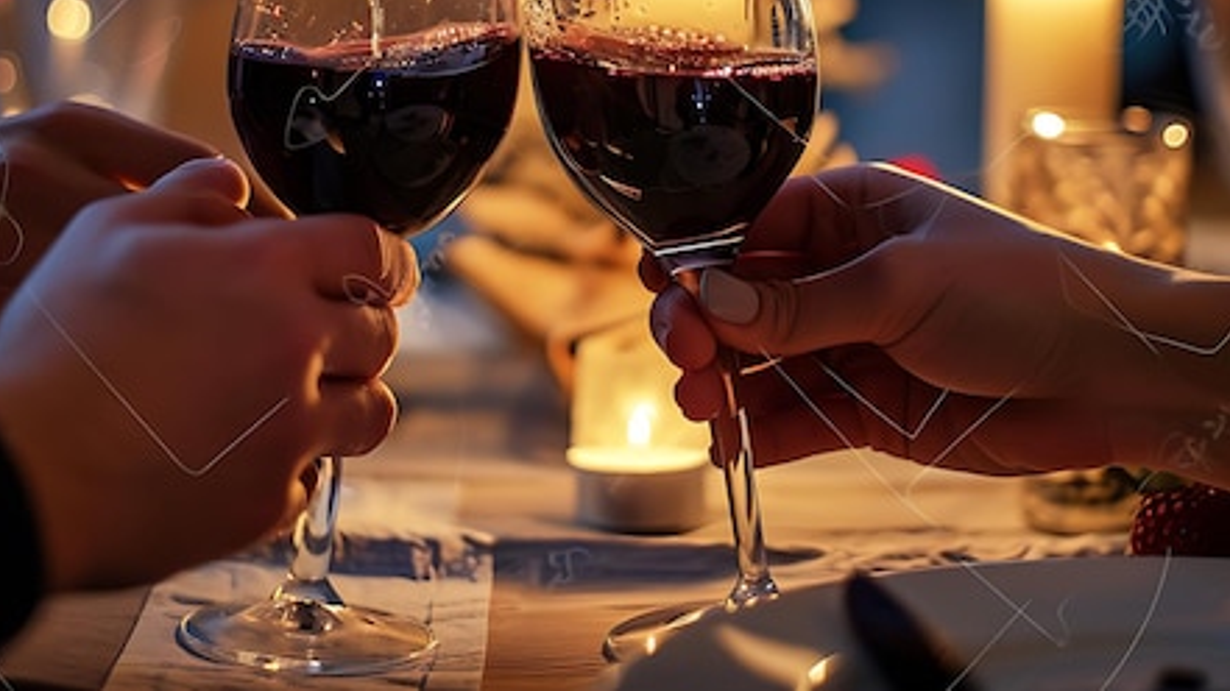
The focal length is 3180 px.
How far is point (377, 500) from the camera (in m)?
0.91
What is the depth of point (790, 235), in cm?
88.0
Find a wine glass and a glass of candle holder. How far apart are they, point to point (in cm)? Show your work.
Wine glass: at (363, 118), depth ≈ 79.3 cm
Glass of candle holder: at (1119, 218), depth ≈ 93.5 cm
Gap in the image plane ≈ 21.7 cm
Depth gap = 93.5 - 79.3 = 14.2 cm
Total distance = √(gap in the image plane² + depth gap²) = √(21.7² + 14.2²) = 25.9 cm
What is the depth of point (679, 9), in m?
0.78
